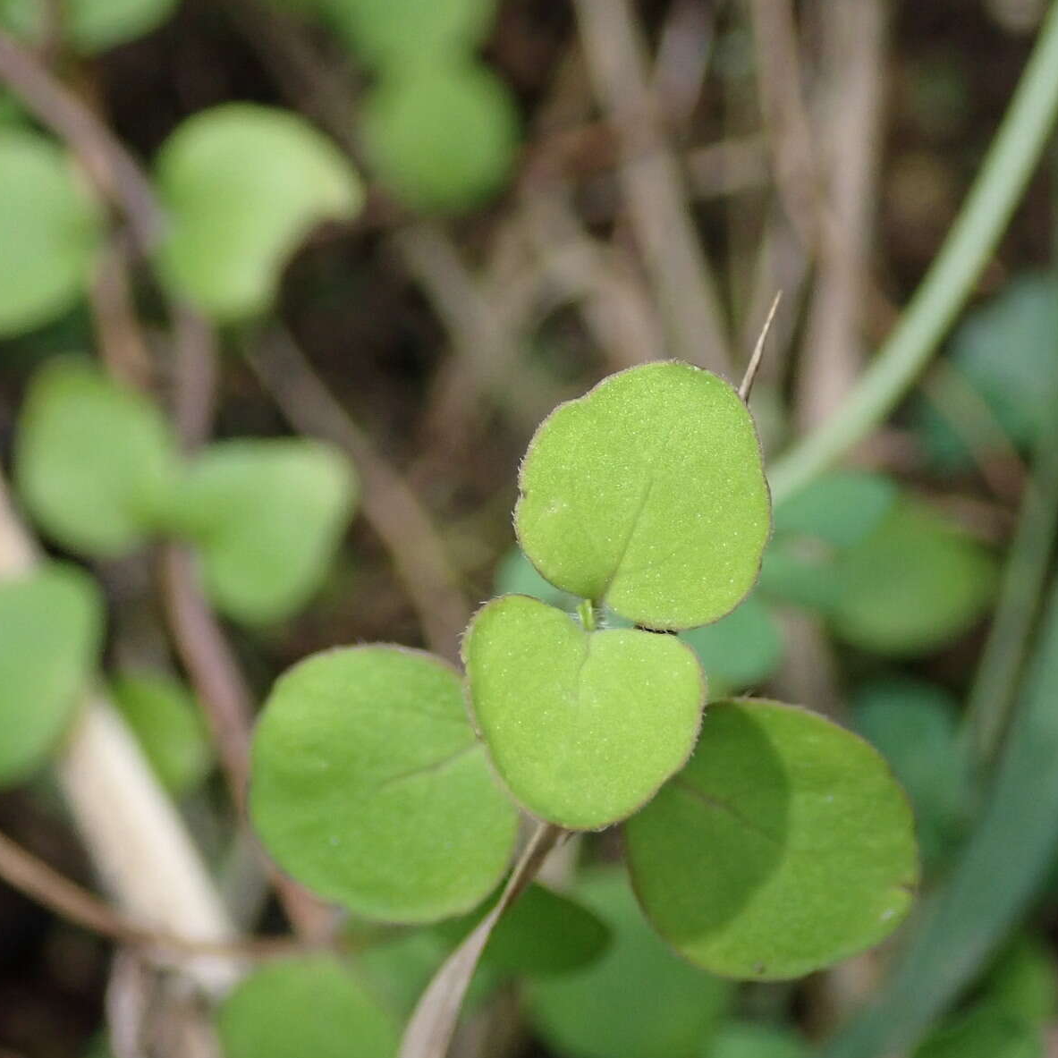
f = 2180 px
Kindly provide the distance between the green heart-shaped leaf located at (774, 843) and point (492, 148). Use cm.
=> approx. 6.7 centimetres
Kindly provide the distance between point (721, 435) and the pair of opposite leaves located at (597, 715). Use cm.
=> approx. 1.1 centimetres
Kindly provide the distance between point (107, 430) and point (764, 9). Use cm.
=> approx. 5.0 centimetres
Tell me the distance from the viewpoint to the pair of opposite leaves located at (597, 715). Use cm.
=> approx. 8.1 centimetres
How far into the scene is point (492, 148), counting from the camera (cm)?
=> approx. 14.0 centimetres
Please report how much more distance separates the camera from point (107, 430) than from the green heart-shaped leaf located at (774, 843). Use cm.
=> approx. 3.9 centimetres
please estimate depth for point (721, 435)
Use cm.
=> approx. 8.0 centimetres
